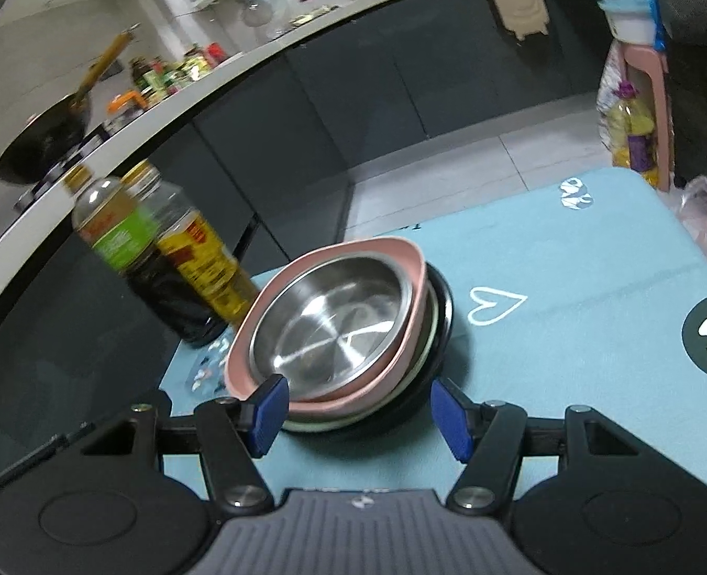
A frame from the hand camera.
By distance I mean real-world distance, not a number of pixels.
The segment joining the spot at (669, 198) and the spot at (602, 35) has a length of 75.5 cm.
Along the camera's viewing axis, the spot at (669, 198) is 85.6 cm out.
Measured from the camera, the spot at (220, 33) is 165.5 cm away.
